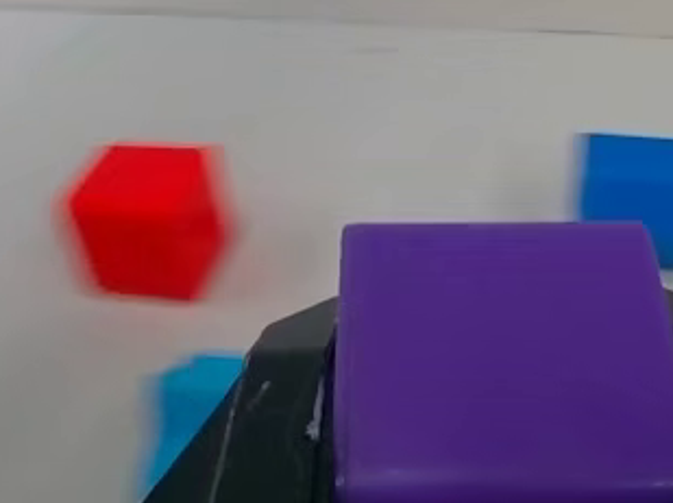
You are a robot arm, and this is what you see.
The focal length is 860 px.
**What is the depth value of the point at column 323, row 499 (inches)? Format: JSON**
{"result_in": 2.4}

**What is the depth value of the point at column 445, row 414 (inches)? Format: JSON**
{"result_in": 2.6}

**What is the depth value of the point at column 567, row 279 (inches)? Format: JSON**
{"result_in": 2.9}

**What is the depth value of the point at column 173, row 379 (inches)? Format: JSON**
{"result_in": 6.0}

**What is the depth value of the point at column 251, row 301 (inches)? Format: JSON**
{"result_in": 8.4}

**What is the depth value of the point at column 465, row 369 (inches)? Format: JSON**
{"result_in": 2.7}

